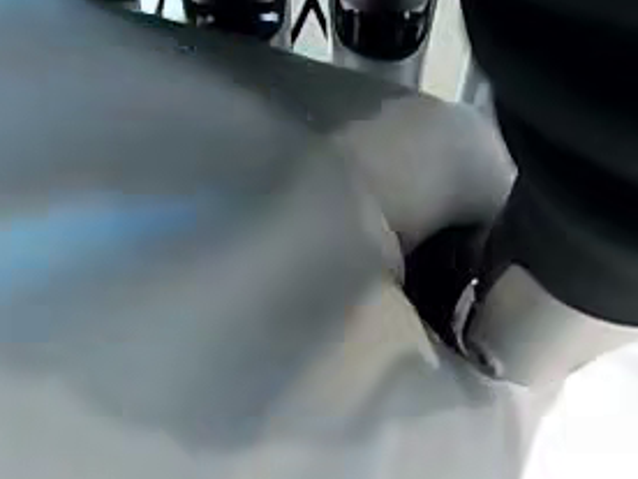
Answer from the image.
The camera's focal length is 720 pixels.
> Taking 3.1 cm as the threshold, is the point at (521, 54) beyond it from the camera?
Yes
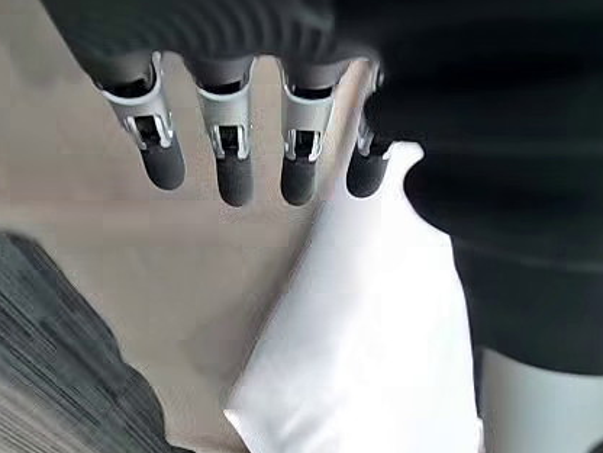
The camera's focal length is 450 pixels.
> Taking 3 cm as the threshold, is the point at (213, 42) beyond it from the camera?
Yes
